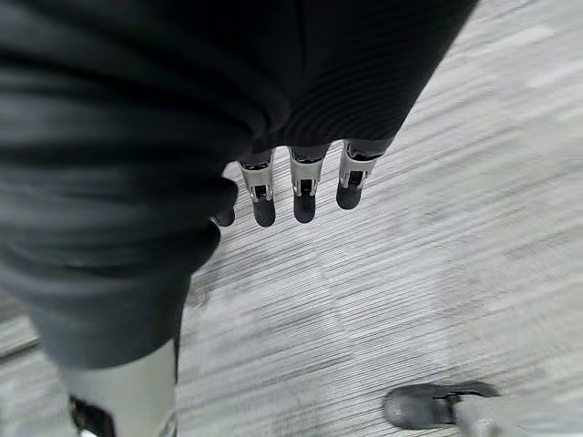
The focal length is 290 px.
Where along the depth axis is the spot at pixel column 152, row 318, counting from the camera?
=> Estimated at 6.5 cm.
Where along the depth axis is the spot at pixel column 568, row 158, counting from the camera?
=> Estimated at 52.5 cm.
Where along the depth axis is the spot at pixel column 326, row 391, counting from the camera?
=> Estimated at 58.2 cm.
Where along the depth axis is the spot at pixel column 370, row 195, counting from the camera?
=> Estimated at 60.8 cm.
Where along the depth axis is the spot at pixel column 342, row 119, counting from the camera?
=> Estimated at 8.2 cm.
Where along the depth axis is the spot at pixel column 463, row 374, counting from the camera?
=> Estimated at 52.3 cm.
